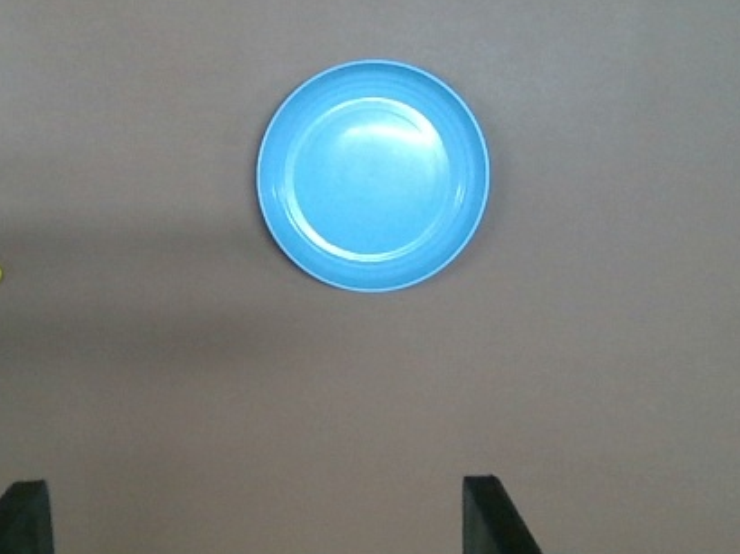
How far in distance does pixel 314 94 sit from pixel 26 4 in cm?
26.5

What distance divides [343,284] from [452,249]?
0.320 feet

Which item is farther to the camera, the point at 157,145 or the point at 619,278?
the point at 619,278

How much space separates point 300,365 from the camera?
2.112 feet

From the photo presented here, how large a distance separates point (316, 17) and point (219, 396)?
0.352 m

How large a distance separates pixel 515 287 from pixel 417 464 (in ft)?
0.616

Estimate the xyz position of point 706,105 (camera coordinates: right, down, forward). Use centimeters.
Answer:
(28.8, -14.8, 61.6)

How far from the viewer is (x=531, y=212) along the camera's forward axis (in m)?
0.627

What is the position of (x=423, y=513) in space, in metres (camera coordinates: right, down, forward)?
(0.049, 0.221, 0.677)

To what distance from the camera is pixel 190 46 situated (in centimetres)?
58.3

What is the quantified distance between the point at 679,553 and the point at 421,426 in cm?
27.3

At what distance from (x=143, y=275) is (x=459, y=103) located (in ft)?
1.037

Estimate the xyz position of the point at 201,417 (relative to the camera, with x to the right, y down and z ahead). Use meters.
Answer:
(-0.158, 0.131, 0.649)

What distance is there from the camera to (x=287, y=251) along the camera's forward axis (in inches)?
23.60

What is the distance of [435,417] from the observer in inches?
25.97

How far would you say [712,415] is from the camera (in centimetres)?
67.2

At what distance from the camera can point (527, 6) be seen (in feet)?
1.943

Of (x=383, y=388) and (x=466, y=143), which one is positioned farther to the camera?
(x=383, y=388)

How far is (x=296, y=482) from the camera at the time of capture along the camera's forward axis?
0.665 m

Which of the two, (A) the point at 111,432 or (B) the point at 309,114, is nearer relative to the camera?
(B) the point at 309,114

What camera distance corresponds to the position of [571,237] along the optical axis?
2.078 feet
